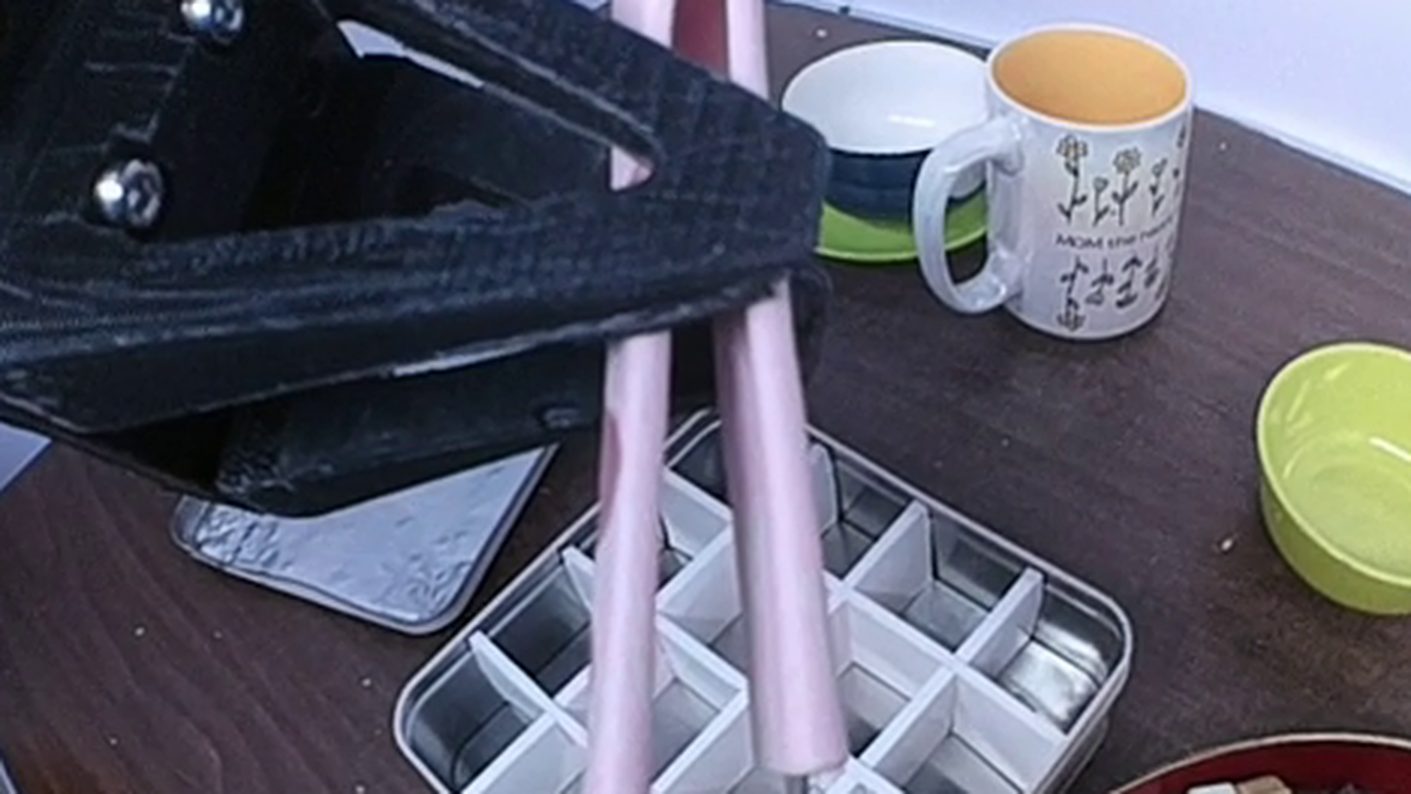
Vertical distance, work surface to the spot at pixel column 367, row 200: 268 mm.
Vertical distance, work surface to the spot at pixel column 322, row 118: 276 mm.
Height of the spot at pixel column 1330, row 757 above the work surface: 22 mm.
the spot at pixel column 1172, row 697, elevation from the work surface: 0 mm.
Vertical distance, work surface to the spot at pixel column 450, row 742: 39 mm.
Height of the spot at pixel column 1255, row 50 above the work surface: 36 mm.
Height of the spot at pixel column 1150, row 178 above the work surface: 93 mm.
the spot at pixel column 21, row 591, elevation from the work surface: 0 mm.
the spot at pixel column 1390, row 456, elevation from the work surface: 16 mm.
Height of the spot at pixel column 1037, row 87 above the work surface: 98 mm.
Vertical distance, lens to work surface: 334 mm.
